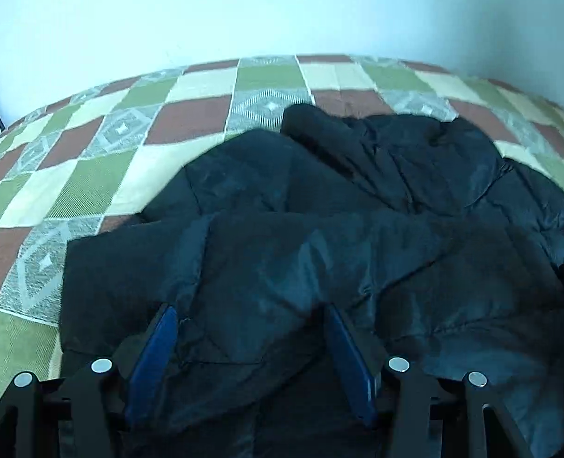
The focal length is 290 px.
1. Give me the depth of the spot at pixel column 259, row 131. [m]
0.211 meters
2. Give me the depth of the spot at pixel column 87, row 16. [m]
0.395 meters
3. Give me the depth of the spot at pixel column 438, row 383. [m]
0.069 meters
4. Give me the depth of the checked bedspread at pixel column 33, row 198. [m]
0.258 meters
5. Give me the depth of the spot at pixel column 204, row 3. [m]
0.418 meters
